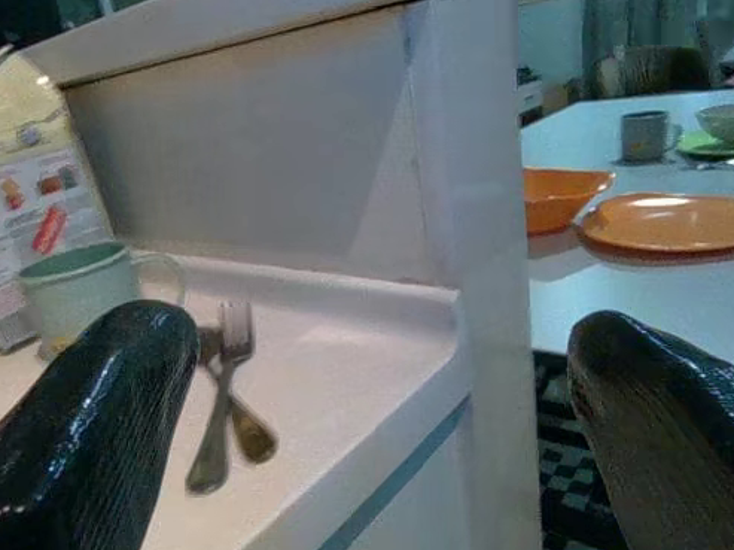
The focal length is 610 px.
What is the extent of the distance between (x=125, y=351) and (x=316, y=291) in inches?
14.18

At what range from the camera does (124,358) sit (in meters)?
0.076

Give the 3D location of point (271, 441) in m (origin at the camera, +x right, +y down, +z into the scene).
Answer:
(-0.050, 0.088, 0.316)

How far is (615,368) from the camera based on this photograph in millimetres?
90

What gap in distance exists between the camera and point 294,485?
11.22 inches

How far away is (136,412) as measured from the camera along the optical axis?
0.245 ft

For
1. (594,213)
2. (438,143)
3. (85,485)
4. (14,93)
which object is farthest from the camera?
(594,213)

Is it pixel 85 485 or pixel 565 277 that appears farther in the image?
pixel 565 277

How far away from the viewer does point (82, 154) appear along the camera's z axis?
1.696ft

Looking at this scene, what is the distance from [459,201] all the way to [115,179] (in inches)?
14.10

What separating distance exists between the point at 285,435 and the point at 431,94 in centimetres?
20.3

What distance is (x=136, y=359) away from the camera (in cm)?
7.8

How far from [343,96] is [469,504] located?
29.0cm

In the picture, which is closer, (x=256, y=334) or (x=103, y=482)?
(x=103, y=482)

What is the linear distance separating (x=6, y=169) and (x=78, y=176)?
59mm

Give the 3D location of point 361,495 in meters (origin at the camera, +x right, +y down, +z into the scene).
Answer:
(-0.003, 0.113, 0.309)

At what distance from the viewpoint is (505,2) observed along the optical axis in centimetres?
37.7

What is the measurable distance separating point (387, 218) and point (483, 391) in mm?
136

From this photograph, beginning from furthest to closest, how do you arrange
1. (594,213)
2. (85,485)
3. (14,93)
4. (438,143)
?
(594,213), (14,93), (438,143), (85,485)

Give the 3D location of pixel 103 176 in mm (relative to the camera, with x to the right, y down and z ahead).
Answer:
(-255, -95, 573)

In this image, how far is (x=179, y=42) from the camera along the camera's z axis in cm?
39.0

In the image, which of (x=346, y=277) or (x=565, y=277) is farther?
(x=565, y=277)

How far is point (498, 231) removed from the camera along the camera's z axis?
0.404m
